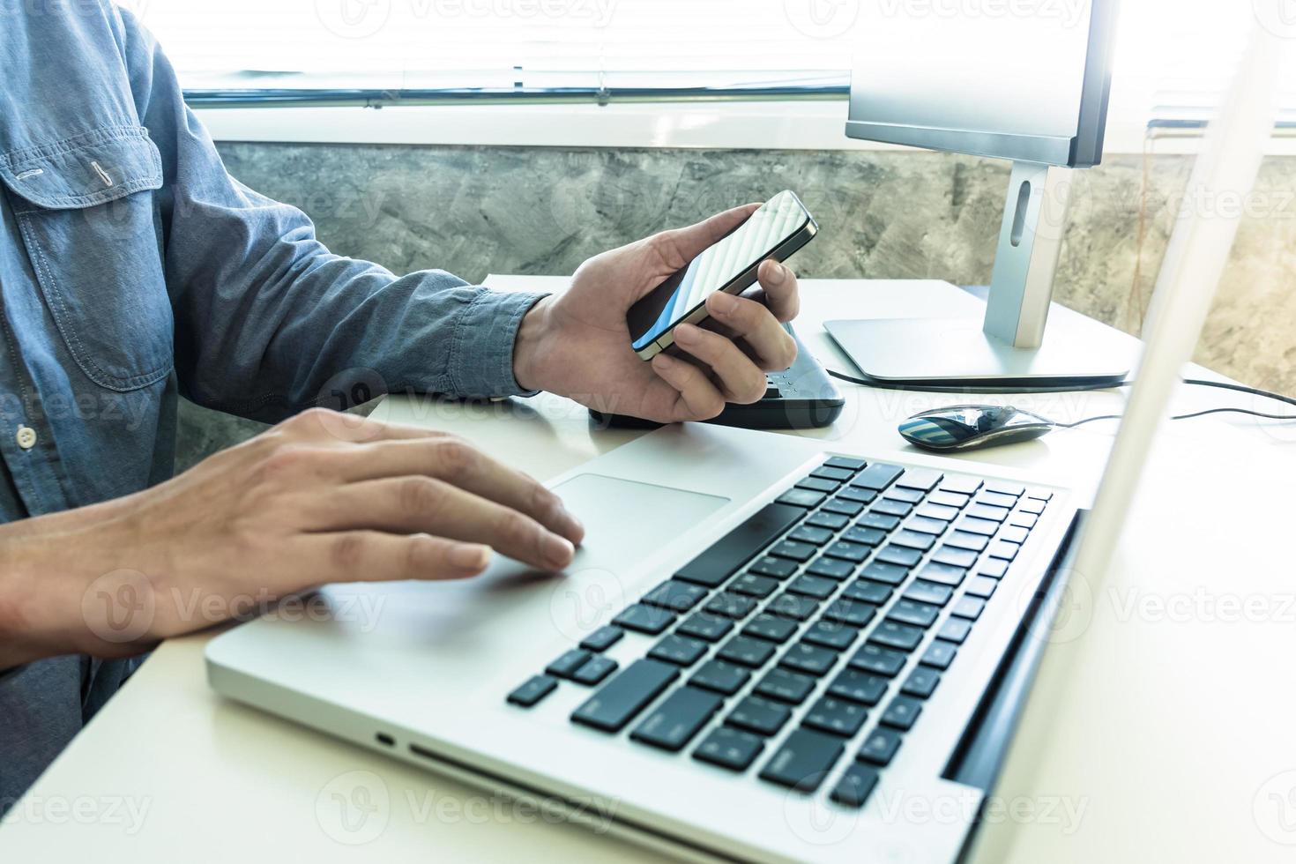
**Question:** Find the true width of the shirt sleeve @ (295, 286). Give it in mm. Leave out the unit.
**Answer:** 133

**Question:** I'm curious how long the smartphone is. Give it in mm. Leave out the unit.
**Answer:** 126

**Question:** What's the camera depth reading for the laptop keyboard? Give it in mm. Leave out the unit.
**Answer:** 480

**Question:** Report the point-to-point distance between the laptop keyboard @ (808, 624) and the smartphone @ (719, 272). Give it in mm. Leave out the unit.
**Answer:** 277

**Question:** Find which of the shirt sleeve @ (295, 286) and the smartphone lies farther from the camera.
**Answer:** shirt sleeve

